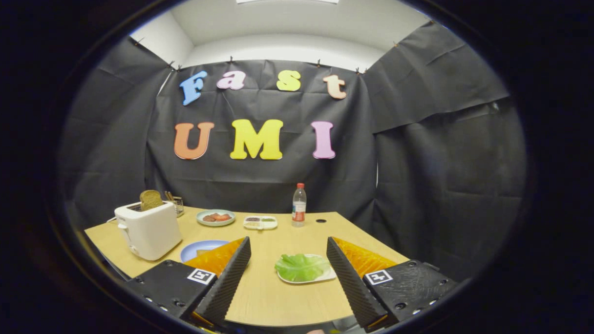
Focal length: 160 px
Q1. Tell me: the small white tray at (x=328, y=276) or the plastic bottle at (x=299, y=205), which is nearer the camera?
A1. small white tray

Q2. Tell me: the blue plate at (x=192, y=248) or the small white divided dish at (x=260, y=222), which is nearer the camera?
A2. blue plate

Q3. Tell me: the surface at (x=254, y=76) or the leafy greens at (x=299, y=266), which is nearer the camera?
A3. leafy greens at (x=299, y=266)

